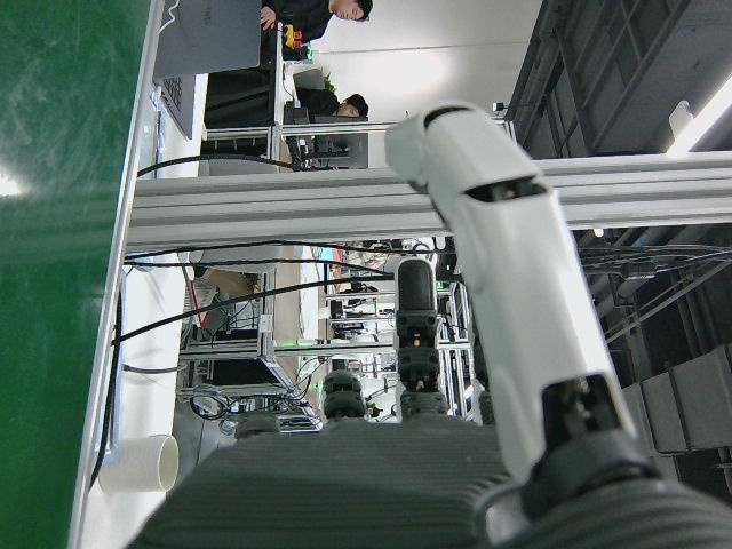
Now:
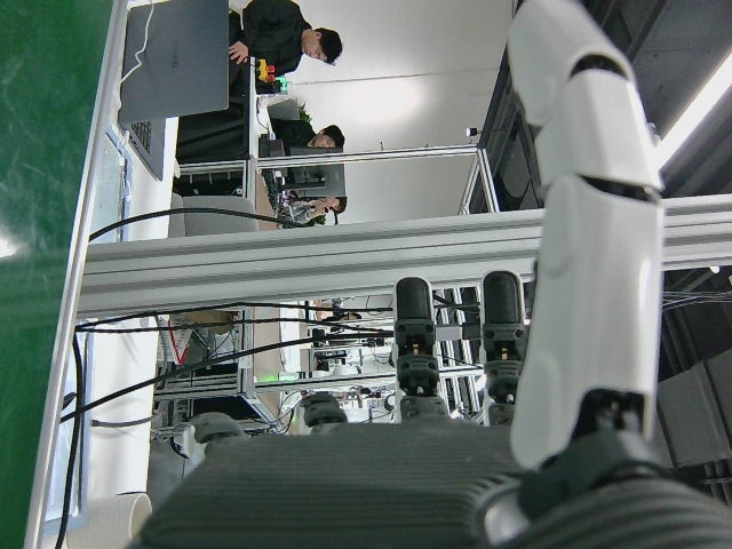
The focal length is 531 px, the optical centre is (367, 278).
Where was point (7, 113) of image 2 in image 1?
[72, 26]
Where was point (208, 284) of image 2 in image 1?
[245, 221]
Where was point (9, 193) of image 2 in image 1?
[74, 103]
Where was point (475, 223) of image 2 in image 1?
hidden
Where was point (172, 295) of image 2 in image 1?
[210, 231]
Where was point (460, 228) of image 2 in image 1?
hidden
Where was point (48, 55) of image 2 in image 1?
out of view
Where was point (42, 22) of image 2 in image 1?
out of view
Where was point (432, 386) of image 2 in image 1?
on the gripper
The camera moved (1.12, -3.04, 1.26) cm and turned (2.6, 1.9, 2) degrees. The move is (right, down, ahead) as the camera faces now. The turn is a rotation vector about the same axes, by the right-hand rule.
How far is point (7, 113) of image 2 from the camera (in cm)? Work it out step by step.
In image 1: (72, 26)
Lens distortion: small
Without the rotation = (72, 26) rotated by (-2.6, -1.9, -2) degrees = (46, 61)
Disparity in y = 61 - 113 = -52 px
Pixels from centre = 61 - 278 = -217 px
Depth = (focal length × move down - pixels from centre × move ahead) / disparity = (531 × (-3.04) - (-217) × 1.26) / (-52) = (-1614.24 - (-273.42)) / (-52) = -1340.82 / (-52) = 25.8 cm
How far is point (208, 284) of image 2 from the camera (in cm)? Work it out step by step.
In image 1: (245, 221)
Lens distortion: small
Without the rotation = (245, 221) rotated by (-2.6, -1.9, -2) degrees = (225, 250)
Disparity in y = 250 - 284 = -34 px
Pixels from centre = 250 - 278 = -28 px
Depth = (focal length × move down - pixels from centre × move ahead) / disparity = (531 × (-3.04) - (-28) × 1.26) / (-34) = (-1614.24 - (-35.28)) / (-34) = -1578.96 / (-34) = 46.4 cm
